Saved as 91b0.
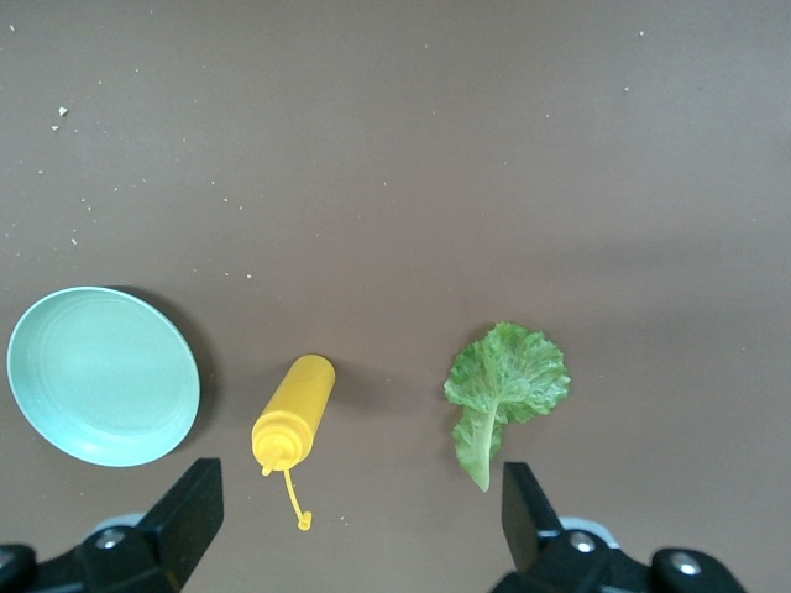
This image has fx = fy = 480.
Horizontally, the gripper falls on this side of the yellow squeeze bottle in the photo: right
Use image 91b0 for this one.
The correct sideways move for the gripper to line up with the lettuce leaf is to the right.
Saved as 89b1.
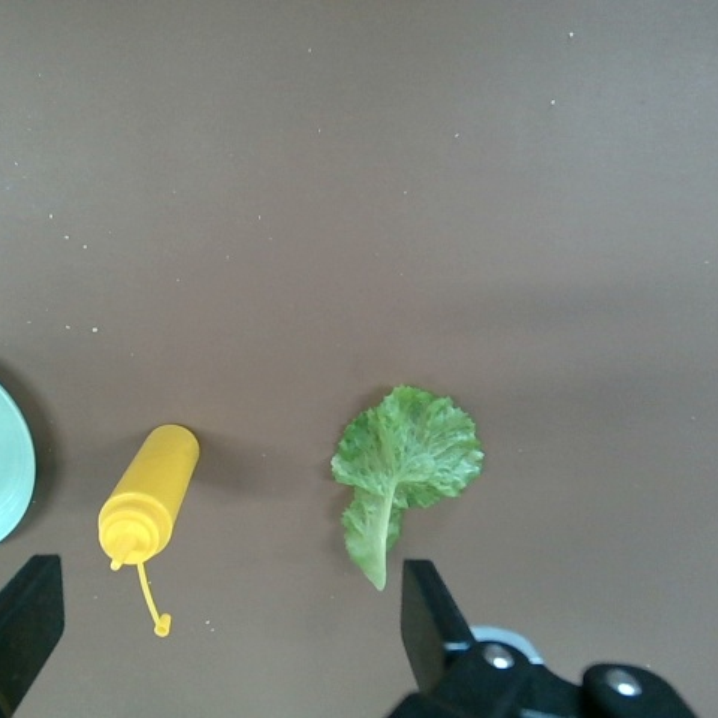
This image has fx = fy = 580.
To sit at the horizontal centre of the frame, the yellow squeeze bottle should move right.
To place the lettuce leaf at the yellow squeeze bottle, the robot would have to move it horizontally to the left in the image.
